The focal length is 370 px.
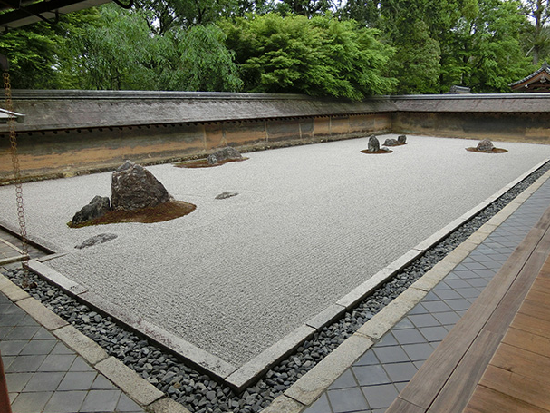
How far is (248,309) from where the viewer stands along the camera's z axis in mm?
3356

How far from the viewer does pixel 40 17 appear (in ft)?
10.5

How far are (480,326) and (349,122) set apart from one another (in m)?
16.6

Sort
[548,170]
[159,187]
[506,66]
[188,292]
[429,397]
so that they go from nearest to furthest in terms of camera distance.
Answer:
[429,397]
[188,292]
[159,187]
[548,170]
[506,66]

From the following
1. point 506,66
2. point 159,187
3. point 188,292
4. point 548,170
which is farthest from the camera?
point 506,66

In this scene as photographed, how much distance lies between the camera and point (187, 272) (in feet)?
13.6

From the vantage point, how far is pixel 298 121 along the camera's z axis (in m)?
16.1

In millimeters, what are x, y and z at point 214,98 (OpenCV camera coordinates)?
(-2246, -3993, 13713)

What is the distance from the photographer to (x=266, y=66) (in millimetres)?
16761

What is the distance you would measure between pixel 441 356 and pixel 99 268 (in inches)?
145

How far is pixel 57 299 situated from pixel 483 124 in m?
18.9

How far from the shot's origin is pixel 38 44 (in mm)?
10340

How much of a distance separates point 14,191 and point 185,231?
5488 mm

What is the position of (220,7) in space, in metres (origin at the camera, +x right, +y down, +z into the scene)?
(-3.07, -11.22, 20.93)

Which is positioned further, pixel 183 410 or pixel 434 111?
pixel 434 111

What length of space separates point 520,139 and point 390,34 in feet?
35.7

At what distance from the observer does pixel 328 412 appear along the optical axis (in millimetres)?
2142

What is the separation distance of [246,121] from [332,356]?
40.6 feet

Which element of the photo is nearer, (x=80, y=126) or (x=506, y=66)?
(x=80, y=126)

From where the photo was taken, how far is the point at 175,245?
498 cm

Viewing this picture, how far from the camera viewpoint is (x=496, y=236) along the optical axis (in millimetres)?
4904

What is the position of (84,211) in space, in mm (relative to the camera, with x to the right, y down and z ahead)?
(-3096, 89, 6043)

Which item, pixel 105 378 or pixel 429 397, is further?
pixel 105 378
